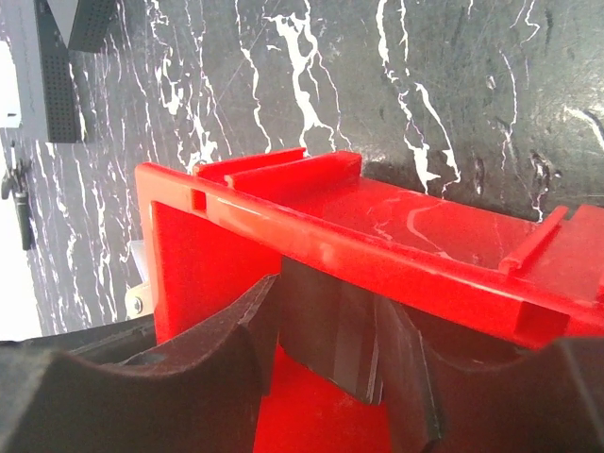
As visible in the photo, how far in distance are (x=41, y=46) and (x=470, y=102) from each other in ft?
1.432

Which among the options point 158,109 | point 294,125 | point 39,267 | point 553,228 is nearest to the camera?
point 553,228

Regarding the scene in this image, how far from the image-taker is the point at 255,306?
0.374ft

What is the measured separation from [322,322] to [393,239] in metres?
0.078

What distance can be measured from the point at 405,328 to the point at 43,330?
0.790m

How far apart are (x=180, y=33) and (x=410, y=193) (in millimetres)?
216

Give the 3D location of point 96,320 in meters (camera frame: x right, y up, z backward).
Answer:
(-0.246, -0.113, -0.507)

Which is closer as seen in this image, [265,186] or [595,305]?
[595,305]

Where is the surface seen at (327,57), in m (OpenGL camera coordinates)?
(0.012, 0.081, -0.197)

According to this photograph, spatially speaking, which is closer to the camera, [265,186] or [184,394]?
[184,394]

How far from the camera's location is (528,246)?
3.52 inches

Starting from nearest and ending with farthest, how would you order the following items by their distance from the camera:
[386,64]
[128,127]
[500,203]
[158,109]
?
[500,203] < [386,64] < [158,109] < [128,127]

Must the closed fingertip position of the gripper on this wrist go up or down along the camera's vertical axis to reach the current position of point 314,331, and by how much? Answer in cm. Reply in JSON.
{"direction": "down", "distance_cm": 2.6}

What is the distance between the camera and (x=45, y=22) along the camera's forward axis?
0.417 meters

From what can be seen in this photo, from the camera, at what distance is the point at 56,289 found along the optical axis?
0.614 m

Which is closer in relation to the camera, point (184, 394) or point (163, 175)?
point (184, 394)

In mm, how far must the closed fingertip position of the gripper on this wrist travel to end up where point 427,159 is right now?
67

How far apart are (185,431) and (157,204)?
86 mm

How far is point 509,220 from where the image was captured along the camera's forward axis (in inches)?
5.28

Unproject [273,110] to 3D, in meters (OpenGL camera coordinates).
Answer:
(-0.015, 0.064, -0.229)

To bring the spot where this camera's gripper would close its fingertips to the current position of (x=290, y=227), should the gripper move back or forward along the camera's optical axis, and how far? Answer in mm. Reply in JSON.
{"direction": "back", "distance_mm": 53}

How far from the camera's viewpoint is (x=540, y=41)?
0.131m

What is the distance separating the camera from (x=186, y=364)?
0.068m

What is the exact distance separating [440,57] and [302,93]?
7.7cm

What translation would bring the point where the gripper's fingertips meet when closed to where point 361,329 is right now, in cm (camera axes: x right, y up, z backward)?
(1.6, -2.2, -1.7)

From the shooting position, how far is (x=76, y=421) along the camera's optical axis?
0.042 metres

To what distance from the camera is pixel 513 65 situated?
138 mm
